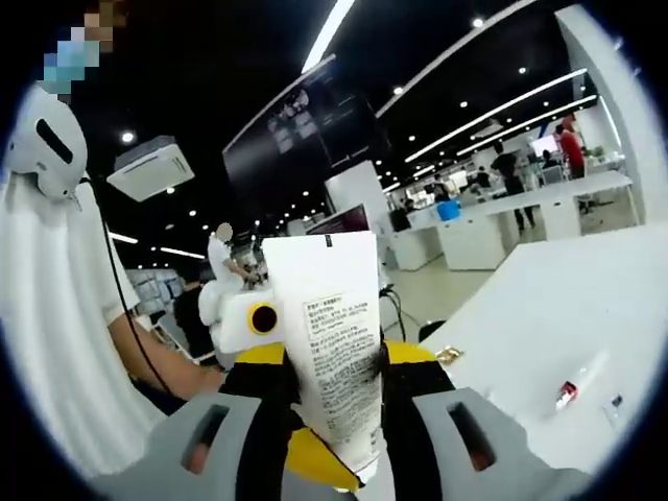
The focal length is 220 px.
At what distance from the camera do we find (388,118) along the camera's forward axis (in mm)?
3369

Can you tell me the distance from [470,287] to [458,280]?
0.356 metres

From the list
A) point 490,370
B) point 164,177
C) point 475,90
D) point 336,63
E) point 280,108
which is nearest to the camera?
point 490,370

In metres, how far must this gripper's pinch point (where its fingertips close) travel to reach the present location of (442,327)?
0.570

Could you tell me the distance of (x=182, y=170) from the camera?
212.9 centimetres

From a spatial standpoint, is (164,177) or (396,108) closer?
(164,177)

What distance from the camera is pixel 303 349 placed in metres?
0.083

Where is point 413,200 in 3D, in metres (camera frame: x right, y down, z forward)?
(1.839, -1.076, 4.909)

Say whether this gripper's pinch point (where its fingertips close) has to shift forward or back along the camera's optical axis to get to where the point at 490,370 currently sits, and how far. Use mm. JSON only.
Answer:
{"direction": "forward", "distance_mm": 188}

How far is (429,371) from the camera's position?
7.2 cm

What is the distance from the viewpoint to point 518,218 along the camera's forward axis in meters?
2.755

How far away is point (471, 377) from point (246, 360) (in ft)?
1.496

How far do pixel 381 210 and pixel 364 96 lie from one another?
441.3cm

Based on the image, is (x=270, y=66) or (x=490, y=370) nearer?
(x=490, y=370)

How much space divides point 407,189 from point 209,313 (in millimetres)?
5321

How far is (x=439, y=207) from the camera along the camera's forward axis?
2862 mm

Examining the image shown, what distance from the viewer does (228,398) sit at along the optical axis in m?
0.053

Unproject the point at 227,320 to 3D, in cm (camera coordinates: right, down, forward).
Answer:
(-8.2, 5.6, 14.5)

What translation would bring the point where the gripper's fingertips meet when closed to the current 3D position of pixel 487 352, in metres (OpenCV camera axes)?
(0.332, 0.184, 0.241)

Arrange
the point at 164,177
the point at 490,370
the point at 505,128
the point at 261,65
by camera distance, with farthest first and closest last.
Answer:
the point at 505,128
the point at 164,177
the point at 261,65
the point at 490,370

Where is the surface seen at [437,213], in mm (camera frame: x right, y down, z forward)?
(1534, -498, 3050)

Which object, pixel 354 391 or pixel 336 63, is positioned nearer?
pixel 354 391

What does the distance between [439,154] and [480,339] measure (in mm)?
5441

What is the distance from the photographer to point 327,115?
535 mm

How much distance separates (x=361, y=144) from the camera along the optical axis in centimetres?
52.1

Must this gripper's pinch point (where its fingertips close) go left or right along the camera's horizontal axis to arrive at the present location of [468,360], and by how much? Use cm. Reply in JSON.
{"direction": "right", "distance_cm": 28.6}
